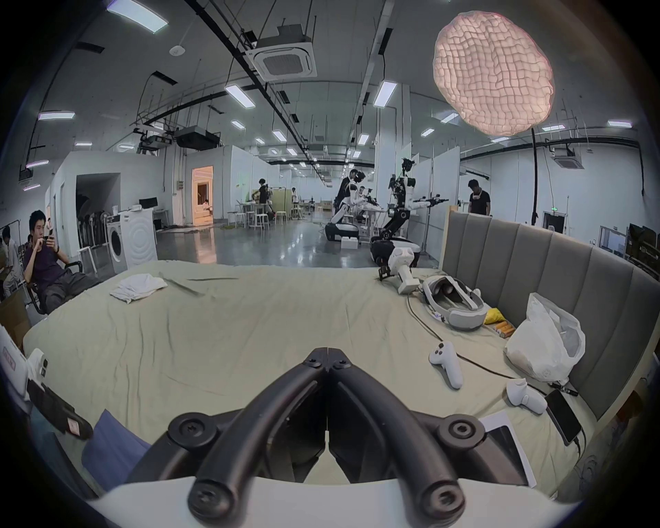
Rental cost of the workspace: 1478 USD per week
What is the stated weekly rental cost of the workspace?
The stated rental cost of the workspace is 1478 USD per week.

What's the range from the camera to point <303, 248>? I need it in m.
3.462

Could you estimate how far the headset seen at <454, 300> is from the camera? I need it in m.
0.683

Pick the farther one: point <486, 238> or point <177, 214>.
point <177, 214>

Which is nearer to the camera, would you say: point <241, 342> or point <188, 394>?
point <188, 394>

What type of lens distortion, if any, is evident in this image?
Strong fisheye distortion with dark corners.

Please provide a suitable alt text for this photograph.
A wide-angle view across a bed with a pale green sheet, looking out into a large indoor workspace with people and robots.

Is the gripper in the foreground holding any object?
No, the gripper does not appear to be holding anything.

